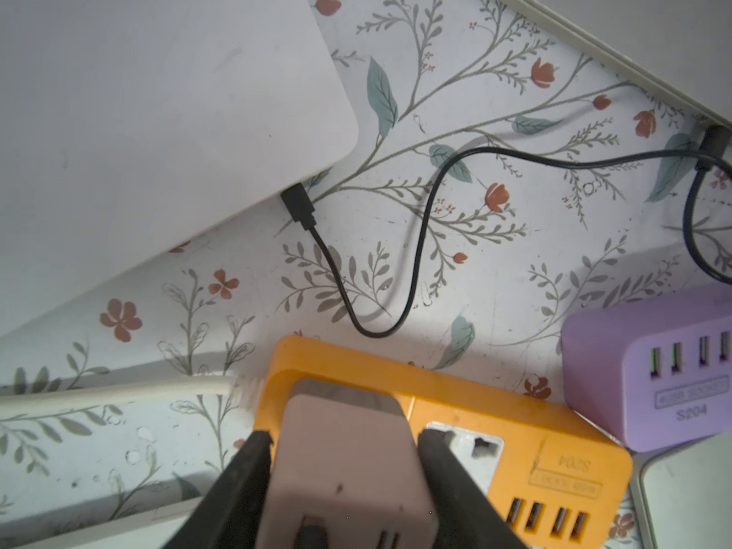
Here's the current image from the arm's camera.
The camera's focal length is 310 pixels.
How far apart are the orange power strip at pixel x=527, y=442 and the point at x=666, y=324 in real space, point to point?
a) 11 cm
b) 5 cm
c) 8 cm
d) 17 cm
c

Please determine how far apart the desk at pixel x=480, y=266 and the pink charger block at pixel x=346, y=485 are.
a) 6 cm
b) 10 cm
b

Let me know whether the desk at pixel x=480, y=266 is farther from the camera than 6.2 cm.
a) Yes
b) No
a

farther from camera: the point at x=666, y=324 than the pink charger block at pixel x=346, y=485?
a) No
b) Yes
b

